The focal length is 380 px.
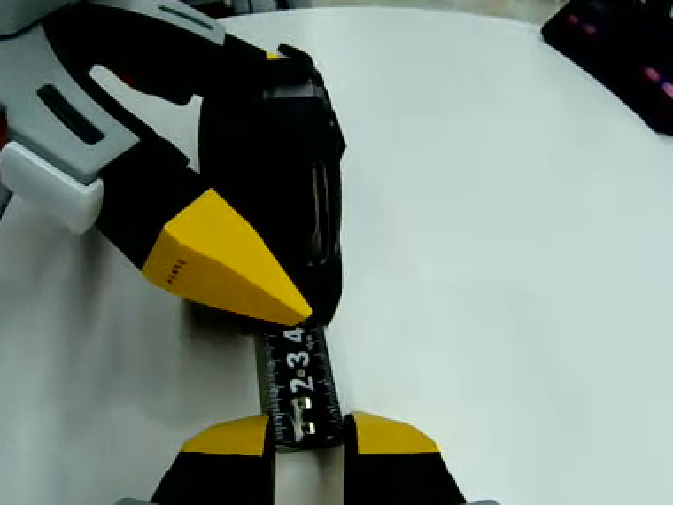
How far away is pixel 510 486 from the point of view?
0.370 ft

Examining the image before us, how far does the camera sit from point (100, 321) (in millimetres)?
148

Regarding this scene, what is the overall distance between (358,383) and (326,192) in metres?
0.07

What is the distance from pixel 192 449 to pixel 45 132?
0.09m

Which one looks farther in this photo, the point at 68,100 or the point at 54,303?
the point at 54,303

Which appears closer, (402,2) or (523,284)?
(523,284)

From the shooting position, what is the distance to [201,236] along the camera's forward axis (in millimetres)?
102

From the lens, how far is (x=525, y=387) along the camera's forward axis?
13.7 cm

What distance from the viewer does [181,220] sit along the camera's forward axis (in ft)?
0.33

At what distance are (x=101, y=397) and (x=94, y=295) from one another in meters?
0.05

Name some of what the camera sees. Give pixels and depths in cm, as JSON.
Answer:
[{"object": "blade", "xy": [296, 372], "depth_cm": 13.2}, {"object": "black tape measure case", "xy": [293, 178], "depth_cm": 11.8}]

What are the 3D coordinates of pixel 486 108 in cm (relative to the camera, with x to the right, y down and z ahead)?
(11.6, -10.7, 25.5)

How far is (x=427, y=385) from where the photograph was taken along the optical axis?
13.8 centimetres

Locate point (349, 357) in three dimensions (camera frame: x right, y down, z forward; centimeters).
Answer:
(0.6, 4.1, 14.4)

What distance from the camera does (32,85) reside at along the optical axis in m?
0.08

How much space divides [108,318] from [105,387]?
0.03 meters

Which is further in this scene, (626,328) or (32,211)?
(32,211)

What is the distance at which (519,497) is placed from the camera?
0.11 m
